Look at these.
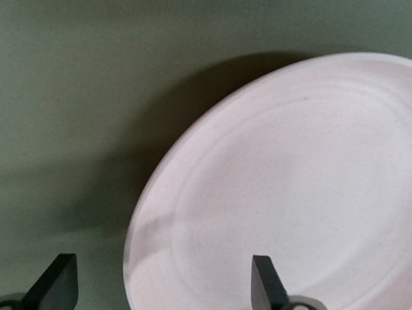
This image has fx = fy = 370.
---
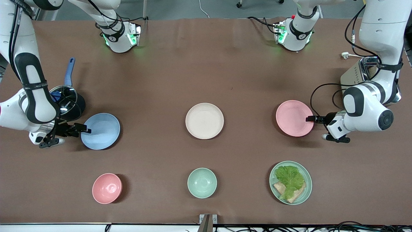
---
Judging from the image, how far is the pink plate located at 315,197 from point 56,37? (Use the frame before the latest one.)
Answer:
Approximately 0.160 meters
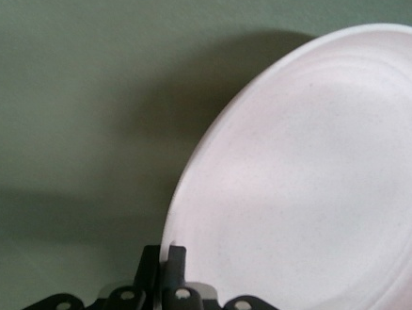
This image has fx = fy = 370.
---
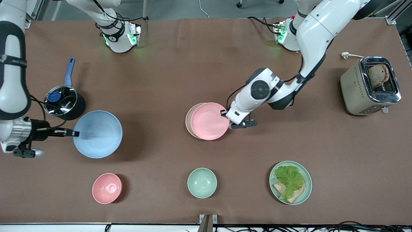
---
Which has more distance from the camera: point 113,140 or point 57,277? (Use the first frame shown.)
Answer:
Point 113,140
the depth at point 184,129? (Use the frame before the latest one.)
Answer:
Approximately 0.195 meters
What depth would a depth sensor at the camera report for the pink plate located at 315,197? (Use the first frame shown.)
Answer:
Approximately 0.214 meters
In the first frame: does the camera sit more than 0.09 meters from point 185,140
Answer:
Yes
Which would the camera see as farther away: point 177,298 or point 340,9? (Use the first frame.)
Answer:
Point 177,298
